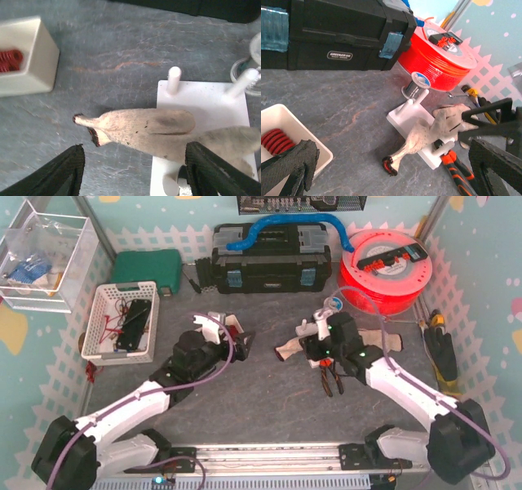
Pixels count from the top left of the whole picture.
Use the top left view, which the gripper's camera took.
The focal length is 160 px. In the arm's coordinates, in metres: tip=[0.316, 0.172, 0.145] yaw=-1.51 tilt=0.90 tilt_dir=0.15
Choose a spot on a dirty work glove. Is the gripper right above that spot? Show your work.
Dirty work glove: at (151, 126)
Going straight down, the gripper lands at: (143, 162)
Offset right in the picture ≈ 0.013 m
Offset up in the picture ≈ 0.032 m
Picture right, in the arm's axes = (cos(yaw), sin(yaw)) = (cos(-1.51), sin(-1.51)) = (0.061, -0.998)
Picture up, in the arm's axes = (-sin(yaw), cos(yaw)) = (0.998, 0.061)
Move = offset right × picture right + offset up × picture up = 0.013 × (0.061, -0.998) + 0.032 × (0.998, 0.061) = (0.033, -0.011) m
Target = tip + move = (0.316, 0.172) + (0.033, -0.011) = (0.349, 0.161) m
Length of the move = √(0.033² + (-0.011)²) = 0.035 m
Lined up (within 0.02 m)? 0.035 ≥ 0.02, so no
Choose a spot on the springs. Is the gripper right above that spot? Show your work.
Springs: at (10, 59)
Going straight down, the gripper lands at: (143, 162)
Offset right in the picture ≈ -0.241 m
Offset up in the picture ≈ 0.177 m
Picture right, in the arm's axes = (cos(yaw), sin(yaw)) = (cos(-1.51), sin(-1.51)) = (0.061, -0.998)
Picture up, in the arm's axes = (-sin(yaw), cos(yaw)) = (0.998, 0.061)
Move = offset right × picture right + offset up × picture up = -0.241 × (0.061, -0.998) + 0.177 × (0.998, 0.061) = (0.162, 0.251) m
Target = tip + move = (0.316, 0.172) + (0.162, 0.251) = (0.478, 0.423) m
Length of the move = √(0.162² + 0.251²) = 0.299 m
Lined up (within 0.02 m)? 0.299 ≥ 0.02, so no
